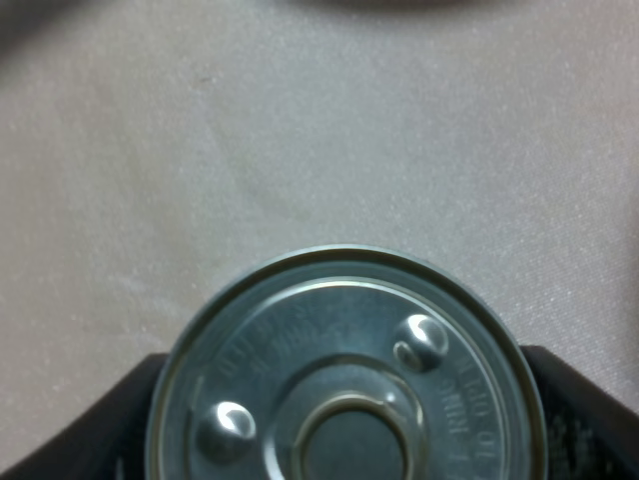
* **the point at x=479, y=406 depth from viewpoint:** 9.1 centimeters
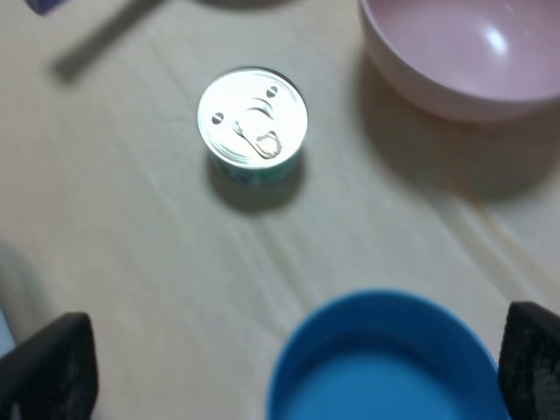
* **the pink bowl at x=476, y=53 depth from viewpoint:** 36.4 centimeters
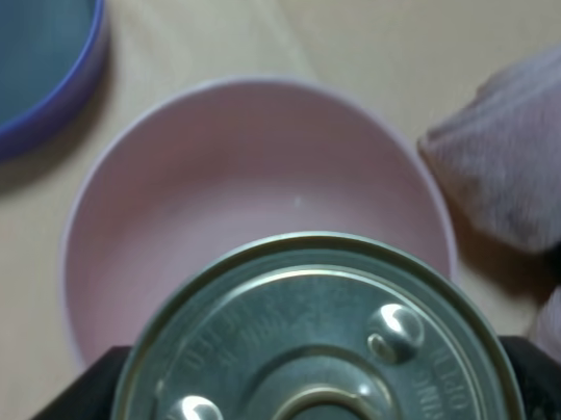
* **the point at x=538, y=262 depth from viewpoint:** 32.2 centimeters
